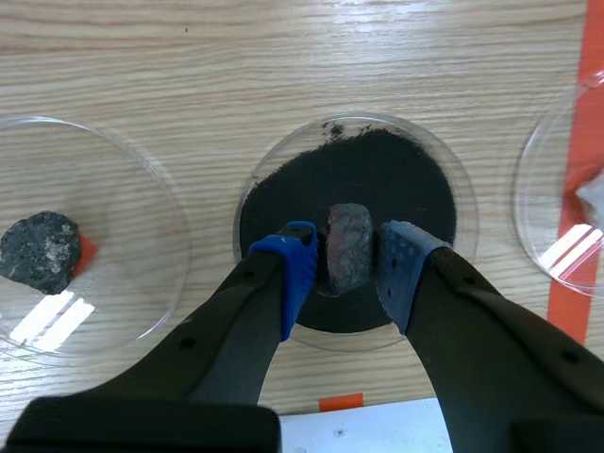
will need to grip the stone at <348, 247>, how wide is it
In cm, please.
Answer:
Approximately 1.7 cm
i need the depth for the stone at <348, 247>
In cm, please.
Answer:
Approximately 12.4 cm
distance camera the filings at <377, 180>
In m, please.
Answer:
Approximately 0.145 m
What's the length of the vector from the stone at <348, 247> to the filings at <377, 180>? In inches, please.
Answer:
Approximately 1.4 in
